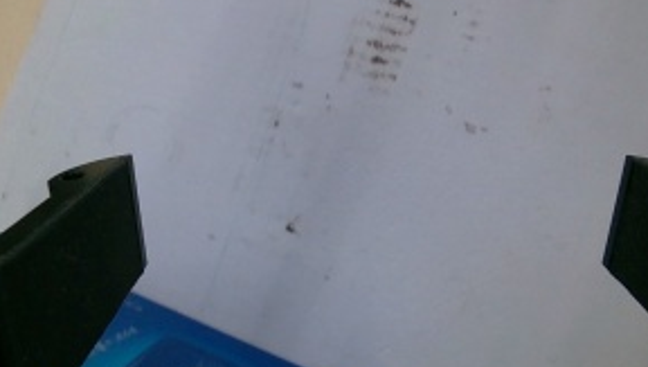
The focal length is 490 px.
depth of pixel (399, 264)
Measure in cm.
33.8
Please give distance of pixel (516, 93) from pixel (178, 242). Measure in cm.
26.2
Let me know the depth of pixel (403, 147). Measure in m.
0.343
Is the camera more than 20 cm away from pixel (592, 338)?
yes
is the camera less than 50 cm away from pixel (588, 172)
yes
